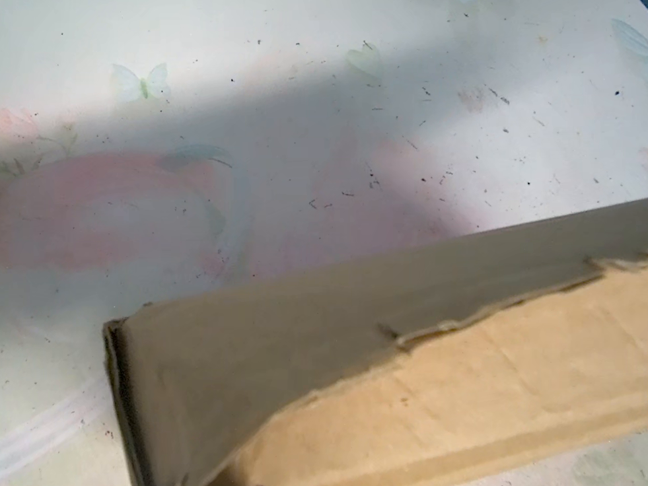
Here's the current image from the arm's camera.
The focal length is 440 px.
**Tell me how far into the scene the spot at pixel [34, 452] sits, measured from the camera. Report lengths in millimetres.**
204 mm.

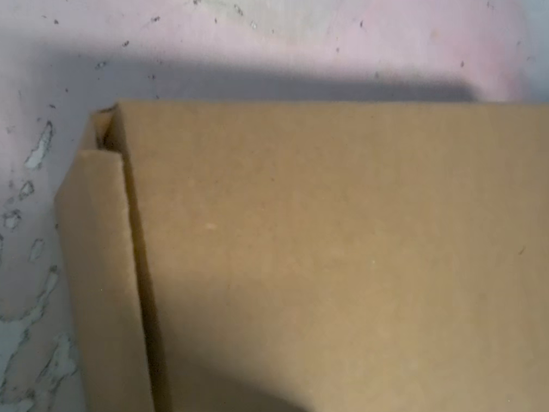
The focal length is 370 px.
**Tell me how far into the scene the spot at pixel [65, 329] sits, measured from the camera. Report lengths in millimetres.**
102 mm.

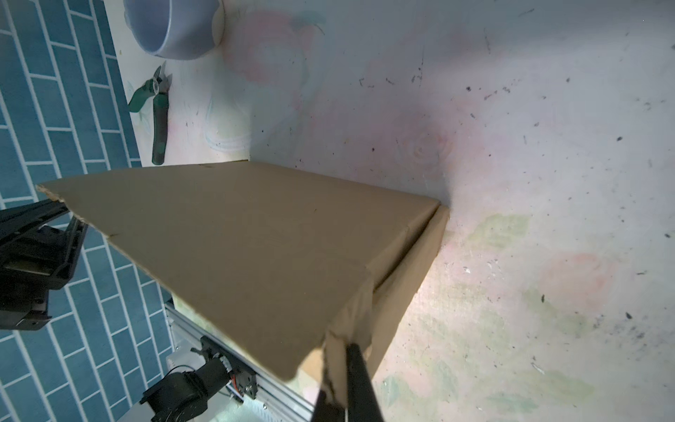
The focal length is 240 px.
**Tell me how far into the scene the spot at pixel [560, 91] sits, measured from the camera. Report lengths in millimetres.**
169 mm.

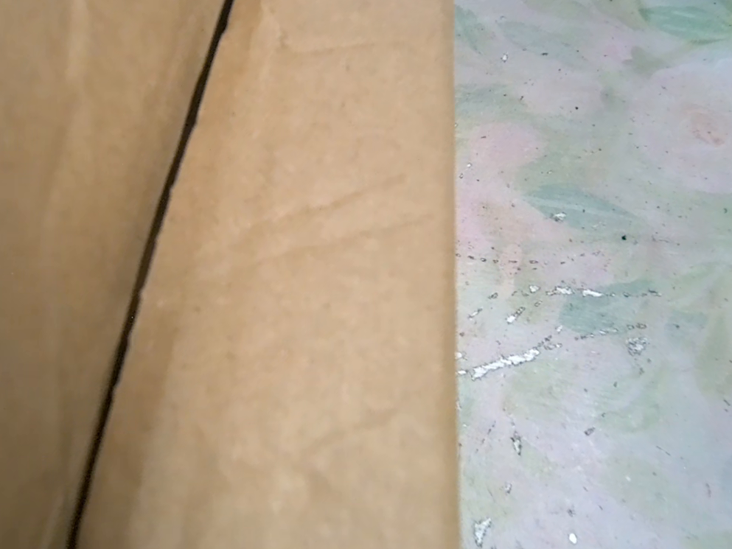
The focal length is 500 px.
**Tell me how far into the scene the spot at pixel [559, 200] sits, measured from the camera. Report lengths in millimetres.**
297 mm.

